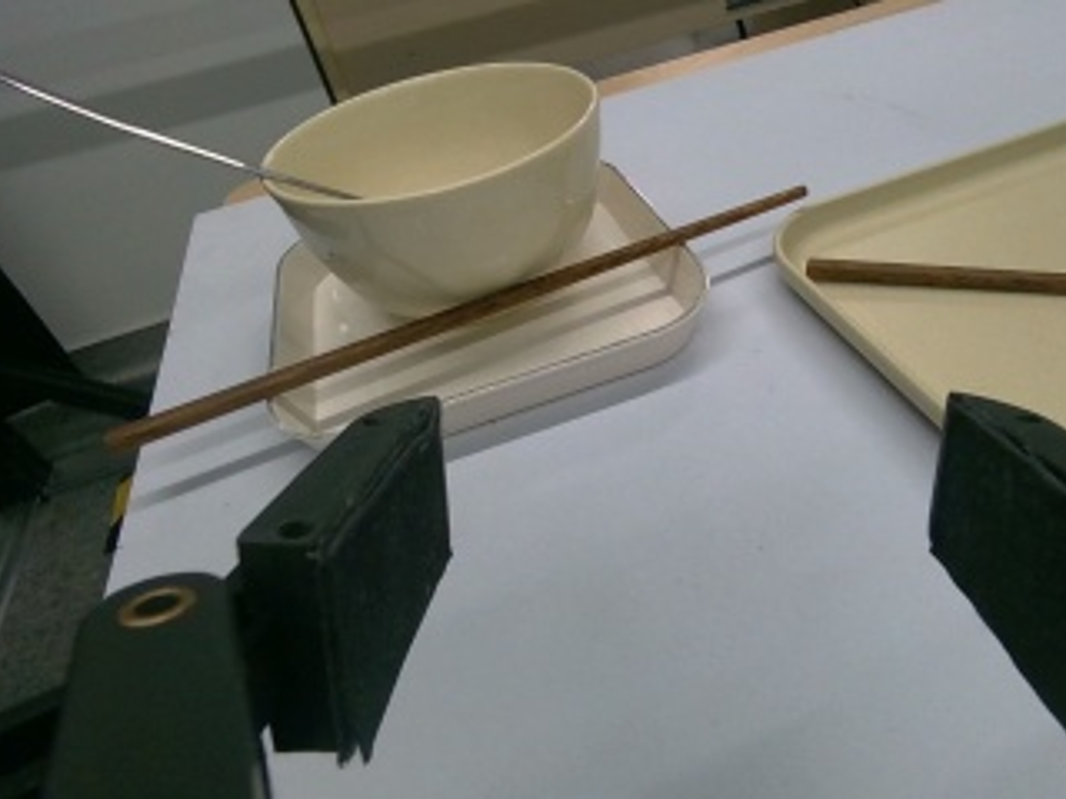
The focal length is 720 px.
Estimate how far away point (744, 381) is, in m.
0.230
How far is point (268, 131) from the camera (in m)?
1.274
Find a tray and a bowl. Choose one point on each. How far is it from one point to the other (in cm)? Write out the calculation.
Tray: at (481, 364), depth ≈ 25.3 cm
Bowl: at (461, 148), depth ≈ 30.6 cm
Difference across the image ≈ 9.6 cm
Depth difference = 30.6 - 25.3 = 5.3 cm
Total distance = √(difference across the image² + depth difference²) = √(9.6² + 5.3²) = 11.0 cm
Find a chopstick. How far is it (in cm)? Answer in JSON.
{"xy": [141, 431], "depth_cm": 21.9}
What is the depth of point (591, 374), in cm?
22.9
